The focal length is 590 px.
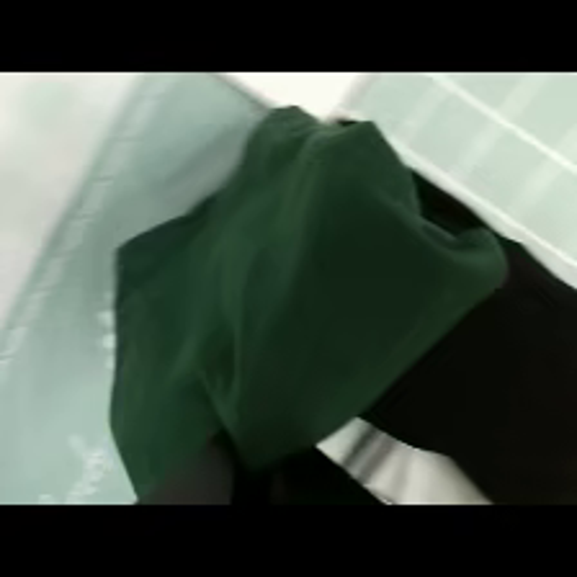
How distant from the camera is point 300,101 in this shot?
47.1 centimetres

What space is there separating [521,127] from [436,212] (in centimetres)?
8.6

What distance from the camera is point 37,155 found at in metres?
0.511

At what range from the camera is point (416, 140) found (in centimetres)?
46.2

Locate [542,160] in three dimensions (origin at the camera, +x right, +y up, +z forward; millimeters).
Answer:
(221, 121, 450)

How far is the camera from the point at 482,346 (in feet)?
1.448

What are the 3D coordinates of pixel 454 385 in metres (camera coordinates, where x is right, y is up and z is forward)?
(0.155, -0.049, 0.450)

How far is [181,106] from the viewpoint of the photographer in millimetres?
483

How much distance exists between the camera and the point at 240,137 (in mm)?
479

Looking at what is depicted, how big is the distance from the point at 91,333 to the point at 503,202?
14.23 inches

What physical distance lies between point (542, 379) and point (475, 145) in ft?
0.607

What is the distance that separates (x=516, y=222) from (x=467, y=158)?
0.206 ft

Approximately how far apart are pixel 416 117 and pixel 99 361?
1.108 feet

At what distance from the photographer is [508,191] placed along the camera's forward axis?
1.500ft

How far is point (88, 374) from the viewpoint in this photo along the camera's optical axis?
0.536 meters

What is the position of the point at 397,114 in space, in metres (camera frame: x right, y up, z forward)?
(0.115, 0.161, 0.462)

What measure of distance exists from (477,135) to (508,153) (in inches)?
1.07

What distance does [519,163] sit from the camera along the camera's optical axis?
1.487 ft
